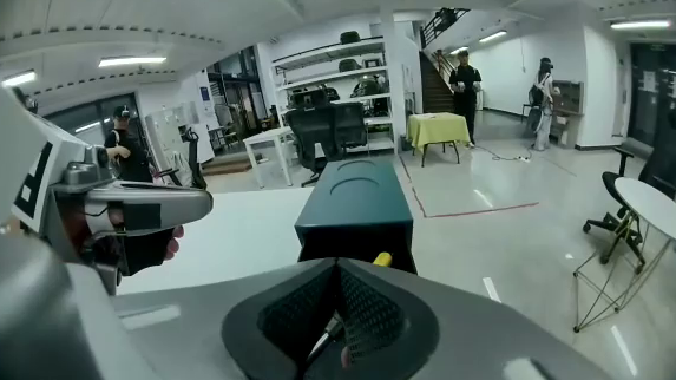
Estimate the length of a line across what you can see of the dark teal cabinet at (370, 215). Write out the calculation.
Actual size ≈ 15.0 cm
Edges: (299, 215), (411, 215)
Size in the image = 411 − 299 = 112 px
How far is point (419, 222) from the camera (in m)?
1.415
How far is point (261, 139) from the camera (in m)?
2.259
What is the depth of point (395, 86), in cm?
278.8
